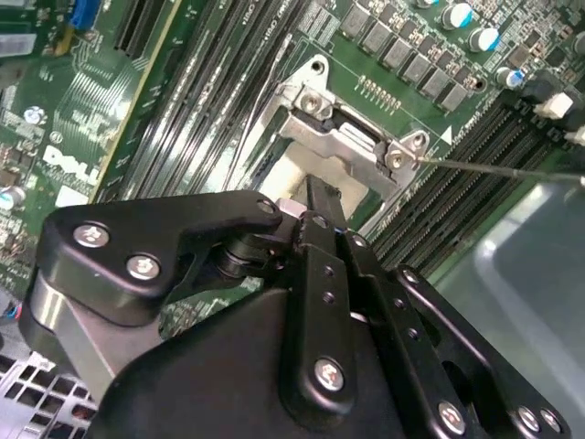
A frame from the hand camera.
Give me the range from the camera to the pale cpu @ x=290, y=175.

164 mm

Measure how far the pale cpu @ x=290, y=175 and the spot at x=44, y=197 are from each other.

123 mm

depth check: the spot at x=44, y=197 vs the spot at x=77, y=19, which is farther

The spot at x=44, y=197

